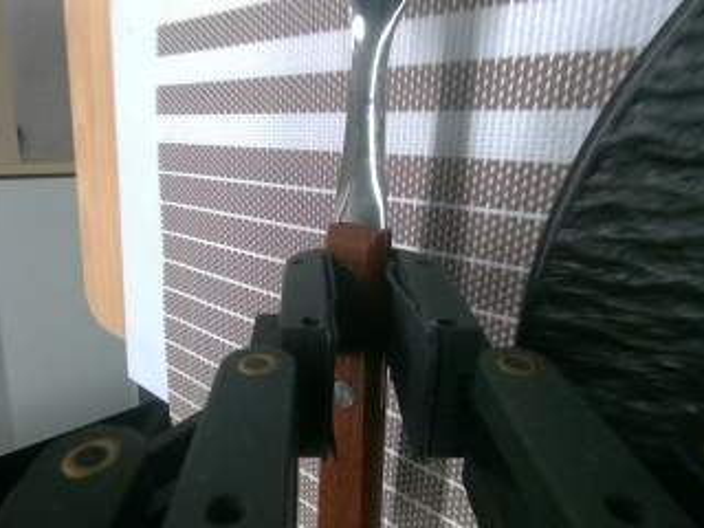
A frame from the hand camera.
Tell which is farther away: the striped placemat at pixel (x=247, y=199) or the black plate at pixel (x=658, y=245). the striped placemat
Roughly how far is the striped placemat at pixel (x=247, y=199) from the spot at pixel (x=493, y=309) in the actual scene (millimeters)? around 94 millimeters
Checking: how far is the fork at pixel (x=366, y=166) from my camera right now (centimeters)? around 9.4 centimeters
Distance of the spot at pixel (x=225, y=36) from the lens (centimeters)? around 16.3 centimeters
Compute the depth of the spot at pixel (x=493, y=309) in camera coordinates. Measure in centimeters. around 12.2 centimeters
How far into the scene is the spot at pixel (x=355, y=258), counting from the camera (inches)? around 3.7 inches
